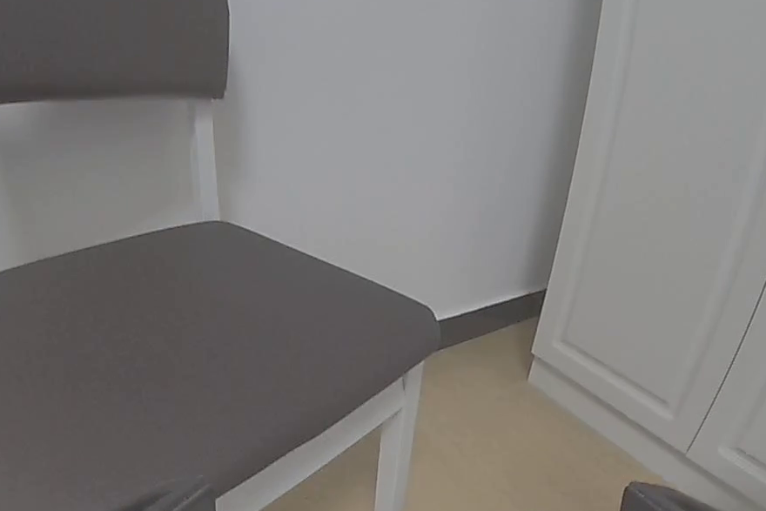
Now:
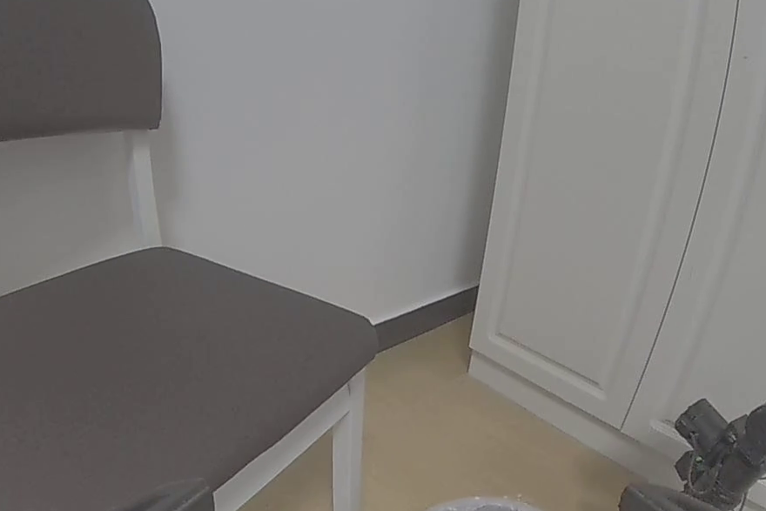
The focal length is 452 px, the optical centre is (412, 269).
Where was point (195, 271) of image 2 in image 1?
[250, 246]
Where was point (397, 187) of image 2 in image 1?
[468, 180]
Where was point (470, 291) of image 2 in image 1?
[538, 293]
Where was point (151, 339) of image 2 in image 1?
[193, 312]
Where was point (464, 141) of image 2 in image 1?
[540, 136]
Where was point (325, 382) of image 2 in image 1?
[378, 374]
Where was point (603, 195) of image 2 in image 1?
[688, 198]
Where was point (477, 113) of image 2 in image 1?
[554, 108]
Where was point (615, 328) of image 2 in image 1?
[691, 344]
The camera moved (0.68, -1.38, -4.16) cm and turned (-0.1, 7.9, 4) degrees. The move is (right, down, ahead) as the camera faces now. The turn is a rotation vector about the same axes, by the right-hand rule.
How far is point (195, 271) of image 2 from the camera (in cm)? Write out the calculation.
In image 1: (250, 246)
Lens distortion: too large to triangulate
Depth ≈ 49.7 cm
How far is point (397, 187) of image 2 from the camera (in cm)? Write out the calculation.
In image 1: (468, 180)
Lens distortion: small
With the camera's turn undone = (468, 180) rotated by (0.1, -7.9, -4) degrees = (399, 178)
Disparity in y = 178 - 187 = -9 px, too small to triangulate
Depth ≈ 103.0 cm
